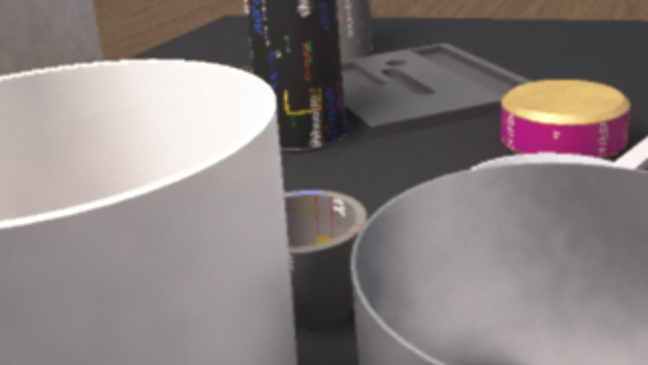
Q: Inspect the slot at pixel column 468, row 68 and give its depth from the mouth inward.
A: About 0.007 m
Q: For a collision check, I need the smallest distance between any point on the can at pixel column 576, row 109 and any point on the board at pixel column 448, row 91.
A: About 0.033 m
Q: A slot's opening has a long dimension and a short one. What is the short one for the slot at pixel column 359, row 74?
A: About 0.021 m
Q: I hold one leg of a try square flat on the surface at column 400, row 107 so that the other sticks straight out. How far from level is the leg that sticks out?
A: About 90 deg
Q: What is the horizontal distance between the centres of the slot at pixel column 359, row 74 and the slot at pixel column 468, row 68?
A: About 0.099 m
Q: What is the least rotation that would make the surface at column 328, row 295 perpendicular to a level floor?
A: About 12 deg
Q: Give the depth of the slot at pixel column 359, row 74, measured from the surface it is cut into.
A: About 0.008 m
